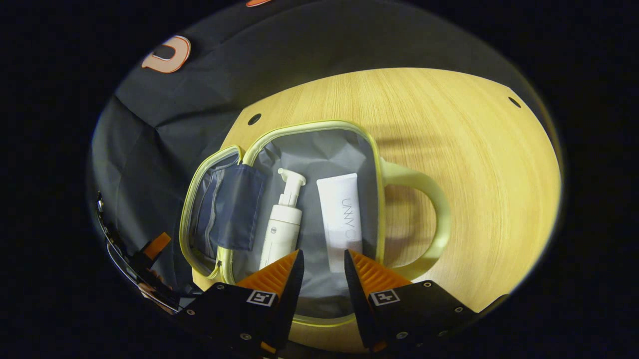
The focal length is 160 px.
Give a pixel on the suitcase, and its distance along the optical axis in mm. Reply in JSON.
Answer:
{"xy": [309, 149], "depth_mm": 262}

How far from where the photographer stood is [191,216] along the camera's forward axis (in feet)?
0.978

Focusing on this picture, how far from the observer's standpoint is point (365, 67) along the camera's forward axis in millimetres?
326

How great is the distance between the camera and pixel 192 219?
29.9 cm

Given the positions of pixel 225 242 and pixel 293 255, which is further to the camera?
pixel 225 242

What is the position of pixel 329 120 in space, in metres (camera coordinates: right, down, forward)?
(0.013, -0.099, 0.207)

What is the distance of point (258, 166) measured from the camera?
262mm

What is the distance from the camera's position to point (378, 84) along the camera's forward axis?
0.302m

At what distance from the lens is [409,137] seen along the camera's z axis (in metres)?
0.231

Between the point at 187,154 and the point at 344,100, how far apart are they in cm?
66.4

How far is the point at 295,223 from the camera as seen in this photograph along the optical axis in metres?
0.221

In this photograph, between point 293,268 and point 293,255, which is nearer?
point 293,268

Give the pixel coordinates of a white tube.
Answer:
[342, 214]

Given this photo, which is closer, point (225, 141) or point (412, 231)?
point (412, 231)

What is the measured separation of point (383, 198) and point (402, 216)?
0.079 m

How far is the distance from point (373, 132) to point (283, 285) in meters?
0.280

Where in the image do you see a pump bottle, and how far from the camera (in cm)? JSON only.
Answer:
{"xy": [282, 224], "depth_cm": 21.1}

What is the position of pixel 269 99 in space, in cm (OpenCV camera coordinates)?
(-17.0, -32.0, 45.0)

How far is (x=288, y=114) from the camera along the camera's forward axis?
37.7cm

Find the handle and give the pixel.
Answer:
(442, 218)

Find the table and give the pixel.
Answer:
[474, 149]

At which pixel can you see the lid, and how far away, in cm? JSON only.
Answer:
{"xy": [212, 209], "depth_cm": 29.2}

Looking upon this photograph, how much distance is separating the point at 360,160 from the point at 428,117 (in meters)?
0.177
